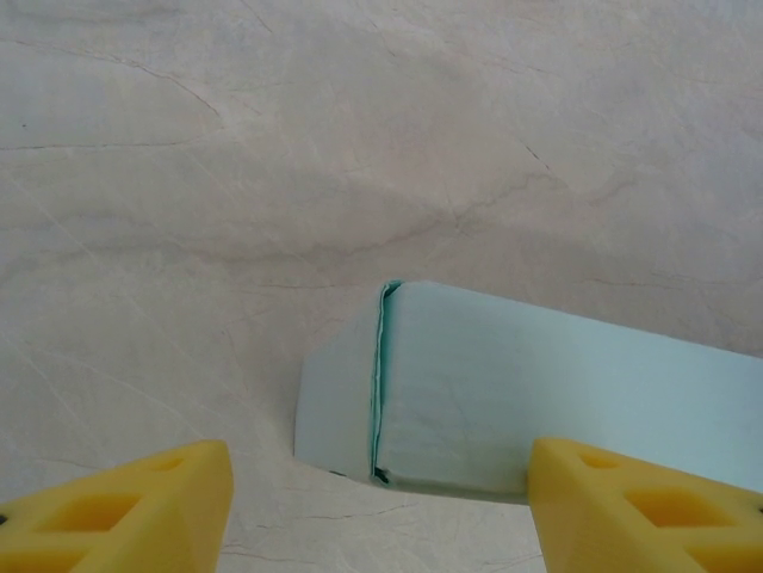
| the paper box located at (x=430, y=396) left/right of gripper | Right |
